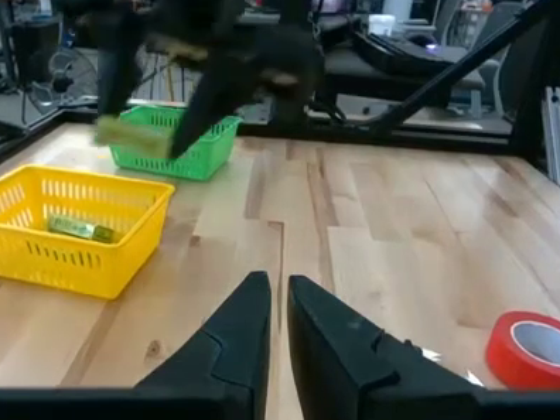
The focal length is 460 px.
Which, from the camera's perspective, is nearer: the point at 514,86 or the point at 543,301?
the point at 543,301

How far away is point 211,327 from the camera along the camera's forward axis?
76 millimetres

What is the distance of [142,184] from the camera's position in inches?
16.14

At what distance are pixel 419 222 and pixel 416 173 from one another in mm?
156

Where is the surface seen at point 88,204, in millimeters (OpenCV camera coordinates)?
(-184, -5, 423)

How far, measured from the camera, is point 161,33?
31.6cm

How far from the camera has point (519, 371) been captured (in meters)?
0.31

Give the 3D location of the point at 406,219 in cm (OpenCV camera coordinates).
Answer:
(13.8, 1.1, 51.9)

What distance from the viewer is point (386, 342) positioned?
7.2cm

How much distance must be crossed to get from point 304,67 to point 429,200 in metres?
0.34

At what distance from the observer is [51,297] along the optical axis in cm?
34.1

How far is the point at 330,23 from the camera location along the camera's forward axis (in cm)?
96.7

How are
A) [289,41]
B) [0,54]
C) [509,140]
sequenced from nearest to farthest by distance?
1. [289,41]
2. [509,140]
3. [0,54]

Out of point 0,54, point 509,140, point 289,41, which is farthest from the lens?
point 0,54

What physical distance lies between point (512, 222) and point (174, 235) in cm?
37.8

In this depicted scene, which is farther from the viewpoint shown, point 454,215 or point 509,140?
point 509,140

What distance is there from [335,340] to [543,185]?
0.68 metres

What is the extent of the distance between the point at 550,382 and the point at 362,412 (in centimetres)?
29.9

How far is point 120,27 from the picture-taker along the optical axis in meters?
0.31

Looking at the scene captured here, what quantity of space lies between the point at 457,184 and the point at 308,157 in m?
0.20

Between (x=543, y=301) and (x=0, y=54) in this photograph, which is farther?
(x=0, y=54)

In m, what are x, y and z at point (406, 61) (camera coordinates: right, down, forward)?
(0.236, -0.280, 0.888)

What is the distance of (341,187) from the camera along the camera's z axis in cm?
58.4
